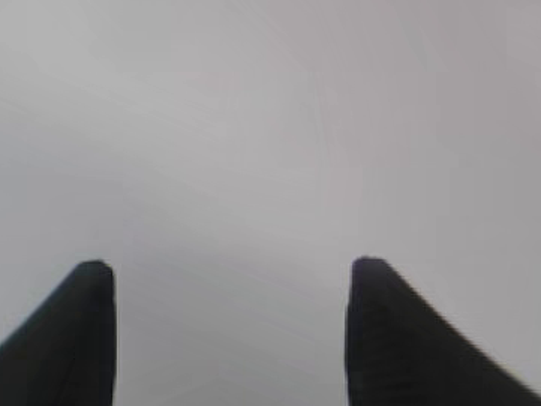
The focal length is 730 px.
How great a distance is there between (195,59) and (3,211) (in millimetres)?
93

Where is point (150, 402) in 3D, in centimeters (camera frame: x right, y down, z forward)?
(-4.6, 7.6, 29.3)

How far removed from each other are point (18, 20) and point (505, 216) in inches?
8.39

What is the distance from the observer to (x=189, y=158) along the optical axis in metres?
0.286

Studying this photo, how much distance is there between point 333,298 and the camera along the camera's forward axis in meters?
0.306

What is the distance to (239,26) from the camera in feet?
0.936

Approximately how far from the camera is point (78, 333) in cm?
9.5

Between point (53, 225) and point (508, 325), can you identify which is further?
point (508, 325)

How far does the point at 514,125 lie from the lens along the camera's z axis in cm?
31.8

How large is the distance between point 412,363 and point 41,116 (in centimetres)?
21.4

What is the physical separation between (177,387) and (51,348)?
0.694ft

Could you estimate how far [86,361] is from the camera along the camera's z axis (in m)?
0.098

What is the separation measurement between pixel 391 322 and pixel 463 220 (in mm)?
227

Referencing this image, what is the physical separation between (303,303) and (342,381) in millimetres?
36

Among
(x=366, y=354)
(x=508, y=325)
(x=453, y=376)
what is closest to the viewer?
(x=453, y=376)

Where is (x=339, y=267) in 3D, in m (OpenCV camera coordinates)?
(0.028, 0.026, 0.306)

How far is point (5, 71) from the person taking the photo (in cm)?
26.6

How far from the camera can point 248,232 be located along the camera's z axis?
0.295m

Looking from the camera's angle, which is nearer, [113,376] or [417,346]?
[417,346]

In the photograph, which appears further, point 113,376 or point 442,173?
point 442,173

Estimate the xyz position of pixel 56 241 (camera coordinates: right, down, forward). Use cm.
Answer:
(-8.1, 1.5, 27.8)

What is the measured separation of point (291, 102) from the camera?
294mm

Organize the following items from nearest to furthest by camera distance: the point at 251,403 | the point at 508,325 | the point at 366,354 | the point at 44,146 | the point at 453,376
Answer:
1. the point at 453,376
2. the point at 366,354
3. the point at 44,146
4. the point at 251,403
5. the point at 508,325
